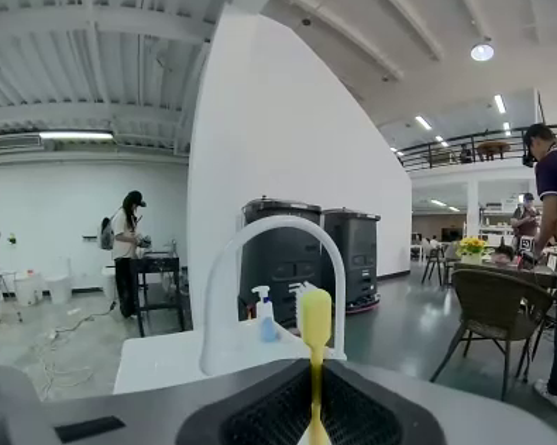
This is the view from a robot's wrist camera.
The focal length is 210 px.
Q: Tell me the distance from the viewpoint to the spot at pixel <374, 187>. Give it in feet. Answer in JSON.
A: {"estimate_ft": 10.2}
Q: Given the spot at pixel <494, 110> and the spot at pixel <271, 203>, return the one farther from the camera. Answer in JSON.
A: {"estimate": "spot at pixel <494, 110>"}
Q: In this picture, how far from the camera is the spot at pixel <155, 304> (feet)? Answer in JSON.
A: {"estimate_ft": 7.0}
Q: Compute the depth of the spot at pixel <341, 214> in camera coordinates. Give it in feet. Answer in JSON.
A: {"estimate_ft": 6.5}
